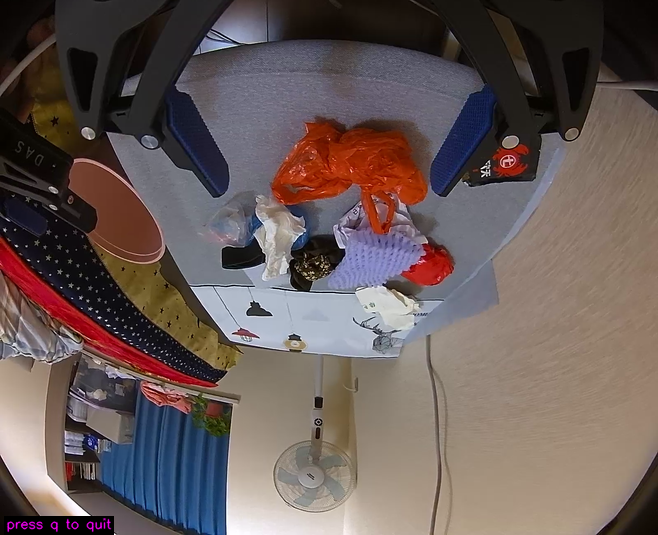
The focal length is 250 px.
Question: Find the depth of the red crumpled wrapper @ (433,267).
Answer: 12.1 in

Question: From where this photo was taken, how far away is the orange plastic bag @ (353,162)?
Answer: 6.8 in

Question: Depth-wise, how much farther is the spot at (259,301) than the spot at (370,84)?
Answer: 12.3 in

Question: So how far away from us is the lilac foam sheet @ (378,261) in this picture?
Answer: 10.6 in

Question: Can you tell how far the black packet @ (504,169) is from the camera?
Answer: 7.3 in

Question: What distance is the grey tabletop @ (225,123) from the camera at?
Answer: 7.1 in

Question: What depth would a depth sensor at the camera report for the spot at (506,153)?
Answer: 6.6 in

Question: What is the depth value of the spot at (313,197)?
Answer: 8.6 in

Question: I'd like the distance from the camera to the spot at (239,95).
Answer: 6.3 in

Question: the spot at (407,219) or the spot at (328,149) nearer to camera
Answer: the spot at (328,149)

